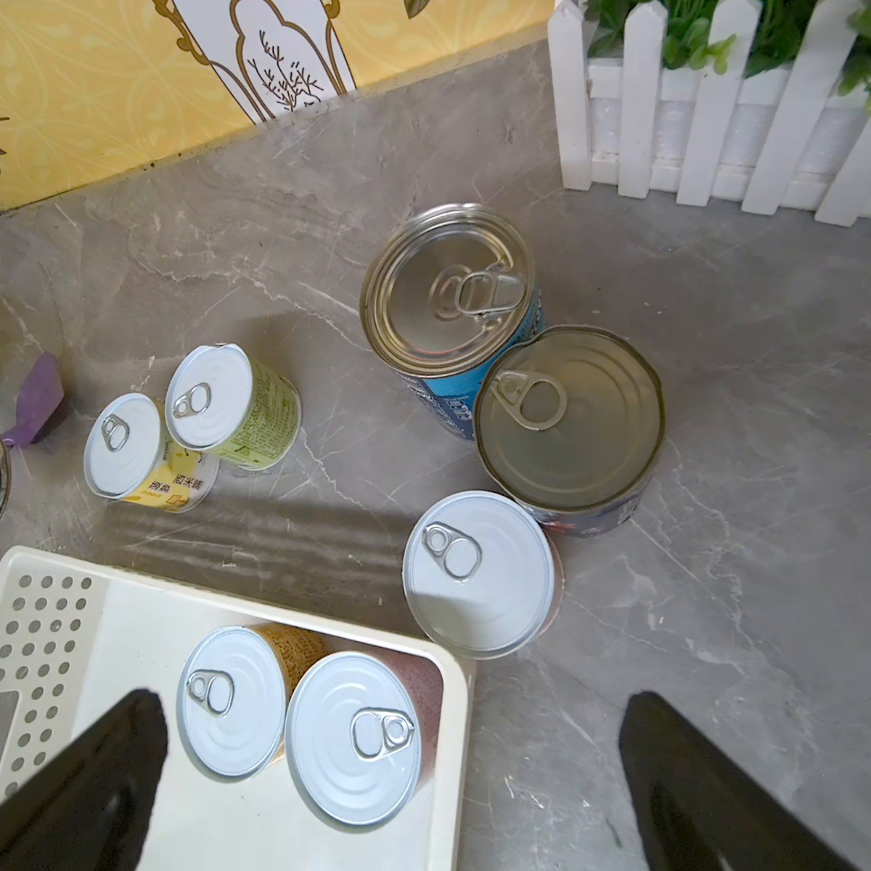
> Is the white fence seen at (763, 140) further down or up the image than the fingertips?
up
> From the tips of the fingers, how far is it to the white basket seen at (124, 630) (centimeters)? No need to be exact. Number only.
38
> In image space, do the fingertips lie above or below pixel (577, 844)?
above
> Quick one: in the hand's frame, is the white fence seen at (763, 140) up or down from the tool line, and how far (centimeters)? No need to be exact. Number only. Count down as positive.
-10
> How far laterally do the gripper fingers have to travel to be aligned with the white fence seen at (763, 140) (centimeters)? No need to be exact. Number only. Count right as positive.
20
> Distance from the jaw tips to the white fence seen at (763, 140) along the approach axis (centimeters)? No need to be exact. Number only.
24
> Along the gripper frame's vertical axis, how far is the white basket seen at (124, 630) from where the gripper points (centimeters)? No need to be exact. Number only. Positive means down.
22
